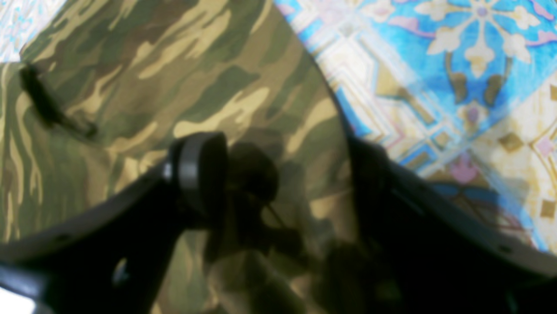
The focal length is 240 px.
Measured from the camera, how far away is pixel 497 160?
0.10 meters

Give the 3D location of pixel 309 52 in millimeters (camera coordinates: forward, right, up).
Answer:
(129, 16, 57)

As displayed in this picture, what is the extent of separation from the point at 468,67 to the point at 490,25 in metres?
0.02

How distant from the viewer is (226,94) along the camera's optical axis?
14.6 cm

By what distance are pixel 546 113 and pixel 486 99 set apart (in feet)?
0.07

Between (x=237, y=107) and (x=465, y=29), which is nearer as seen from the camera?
(x=465, y=29)

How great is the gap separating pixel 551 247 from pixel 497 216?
21mm

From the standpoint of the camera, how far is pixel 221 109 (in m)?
0.14

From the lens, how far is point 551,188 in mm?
91

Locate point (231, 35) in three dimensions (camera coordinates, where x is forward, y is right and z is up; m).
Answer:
(0.151, -0.030, 0.077)

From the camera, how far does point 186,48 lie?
16.2 cm

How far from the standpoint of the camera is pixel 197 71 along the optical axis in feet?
0.51

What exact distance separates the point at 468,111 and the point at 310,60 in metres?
0.08

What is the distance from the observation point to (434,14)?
0.350ft

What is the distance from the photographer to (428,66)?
106mm

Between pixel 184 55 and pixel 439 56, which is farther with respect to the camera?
pixel 184 55

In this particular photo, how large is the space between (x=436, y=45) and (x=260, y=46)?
0.299ft

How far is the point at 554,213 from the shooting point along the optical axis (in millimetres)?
90

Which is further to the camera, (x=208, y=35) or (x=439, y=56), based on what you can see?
(x=208, y=35)

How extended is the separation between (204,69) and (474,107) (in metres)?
0.15

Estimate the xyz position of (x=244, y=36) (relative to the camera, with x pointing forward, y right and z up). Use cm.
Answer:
(14.8, -2.1, 7.4)
